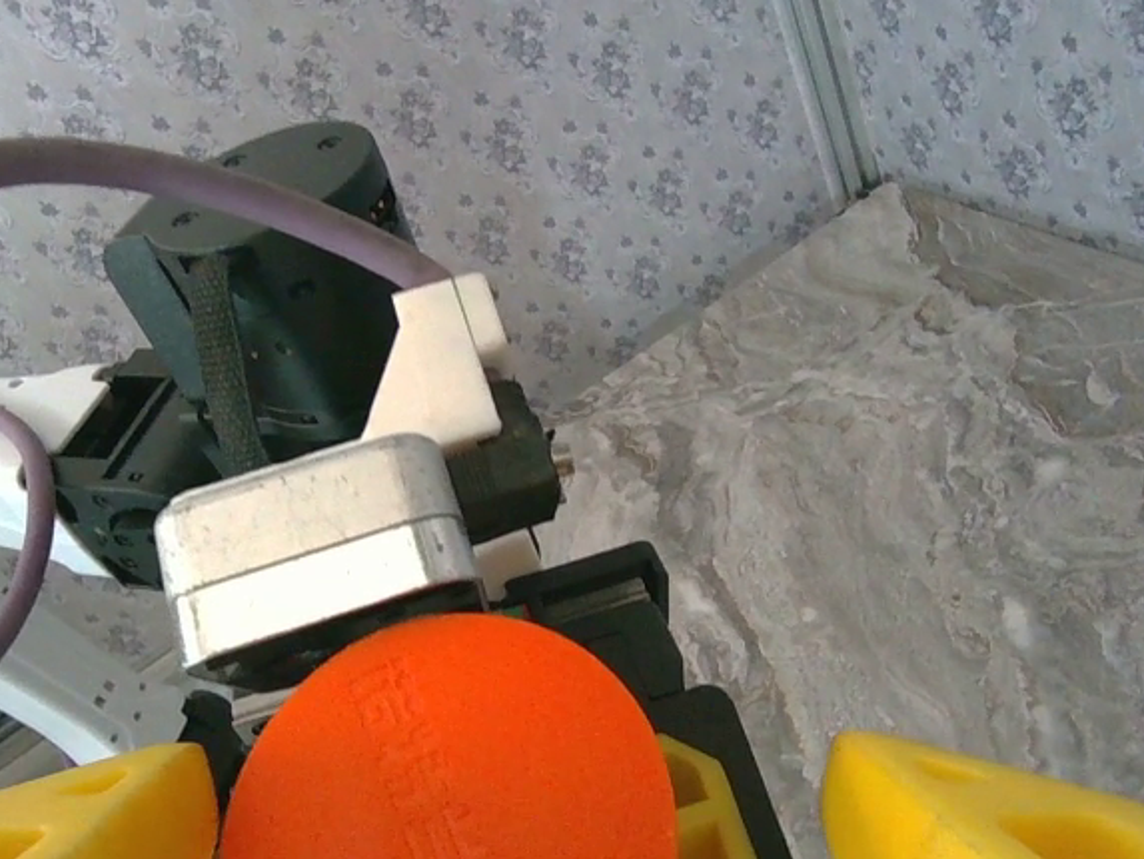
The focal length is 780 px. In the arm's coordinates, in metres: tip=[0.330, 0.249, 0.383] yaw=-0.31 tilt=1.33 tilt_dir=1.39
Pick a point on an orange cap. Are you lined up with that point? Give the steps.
Orange cap: at (448, 800)
Where the gripper would land if it went straight down: (518, 775)
Offset right in the image ~ -0.002 m
Offset up in the image ~ -0.008 m
Image right, in the arm's axes = (cos(yaw), sin(yaw)) = (cos(-0.31), sin(-0.31)) = (0.952, -0.305)
Image up, in the arm's axes = (-sin(yaw), cos(yaw)) = (0.305, 0.952)
Move = offset right * image right + offset up * image up = -0.002 * (0.952, -0.305) + (-0.008) * (0.305, 0.952) = (-0.004, -0.007) m
New position = tip + move = (0.330, 0.249) + (-0.004, -0.007) = (0.326, 0.242) m
Length of the move = sqrt((-0.004)**2 + (-0.007)**2) = 0.008 m
Lined up (within 0.02 m)? 0.008 < 0.02, so yes
